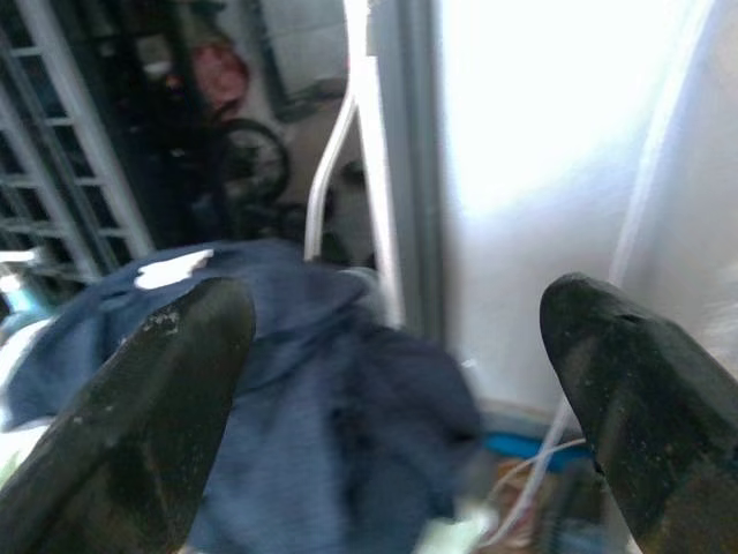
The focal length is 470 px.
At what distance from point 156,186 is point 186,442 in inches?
39.51

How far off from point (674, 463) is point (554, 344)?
0.118 ft

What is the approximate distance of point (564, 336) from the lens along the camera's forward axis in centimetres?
9.1

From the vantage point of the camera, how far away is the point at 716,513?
0.187 ft

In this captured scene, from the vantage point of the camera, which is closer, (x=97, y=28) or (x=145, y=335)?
(x=145, y=335)

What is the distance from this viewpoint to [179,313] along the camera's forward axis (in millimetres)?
76

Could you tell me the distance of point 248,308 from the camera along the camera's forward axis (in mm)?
101

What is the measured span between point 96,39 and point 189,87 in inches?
8.01

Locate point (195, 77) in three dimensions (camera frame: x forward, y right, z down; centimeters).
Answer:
(102.0, -38.5, -44.0)

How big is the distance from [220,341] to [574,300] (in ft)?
0.221

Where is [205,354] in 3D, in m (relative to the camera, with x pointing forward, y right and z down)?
(0.077, -0.027, 0.013)

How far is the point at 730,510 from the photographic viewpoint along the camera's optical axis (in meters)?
0.055

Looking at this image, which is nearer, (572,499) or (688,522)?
(688,522)

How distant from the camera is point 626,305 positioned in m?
0.079

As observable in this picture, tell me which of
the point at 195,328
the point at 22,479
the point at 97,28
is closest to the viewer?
the point at 22,479

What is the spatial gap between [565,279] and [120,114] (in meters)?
0.996

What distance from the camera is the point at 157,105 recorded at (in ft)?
3.132

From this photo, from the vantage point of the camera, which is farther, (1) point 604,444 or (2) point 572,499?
(2) point 572,499

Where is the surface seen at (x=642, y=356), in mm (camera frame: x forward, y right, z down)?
(69, 41, 12)

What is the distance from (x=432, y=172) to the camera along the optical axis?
782 mm

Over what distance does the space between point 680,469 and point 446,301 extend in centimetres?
85.2

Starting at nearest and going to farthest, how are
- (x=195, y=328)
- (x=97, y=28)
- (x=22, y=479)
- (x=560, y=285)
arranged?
(x=22, y=479) → (x=195, y=328) → (x=560, y=285) → (x=97, y=28)

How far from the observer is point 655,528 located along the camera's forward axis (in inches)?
2.64
